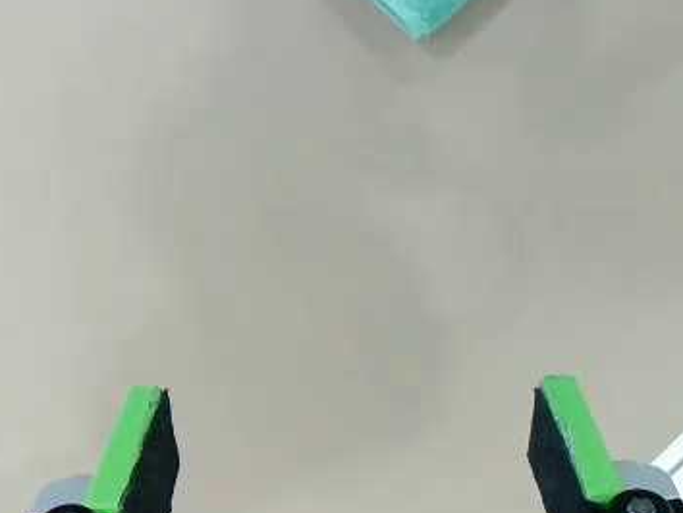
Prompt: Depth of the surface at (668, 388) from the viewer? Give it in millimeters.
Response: 357 millimeters from the camera.

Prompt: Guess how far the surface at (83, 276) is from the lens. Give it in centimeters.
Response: Somewhere near 40.6 centimeters.

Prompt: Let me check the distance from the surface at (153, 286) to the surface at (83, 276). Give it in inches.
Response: Roughly 1.9 inches in a straight line.

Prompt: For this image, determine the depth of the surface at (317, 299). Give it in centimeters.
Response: 38.4 centimeters or so.

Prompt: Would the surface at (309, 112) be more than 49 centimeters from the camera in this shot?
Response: No

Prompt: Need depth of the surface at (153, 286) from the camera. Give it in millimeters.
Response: I'd say 399 millimeters.

